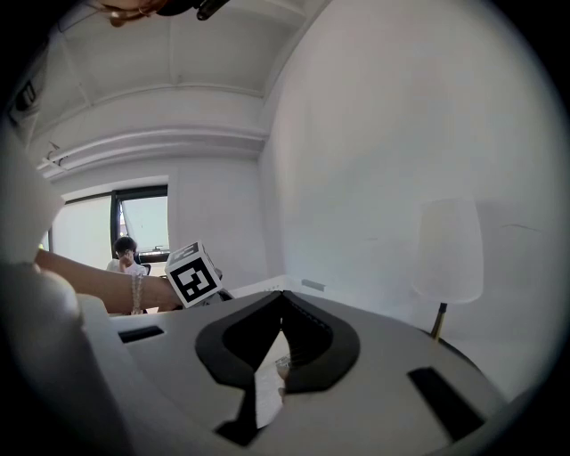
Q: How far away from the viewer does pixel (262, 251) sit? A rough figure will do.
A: 156 centimeters
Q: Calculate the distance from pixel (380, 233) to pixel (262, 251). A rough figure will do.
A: 134 centimeters
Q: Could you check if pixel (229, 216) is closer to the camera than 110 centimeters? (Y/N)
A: N
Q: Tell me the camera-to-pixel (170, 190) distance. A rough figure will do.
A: 114 centimeters
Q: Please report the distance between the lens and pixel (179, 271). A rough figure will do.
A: 16 centimeters
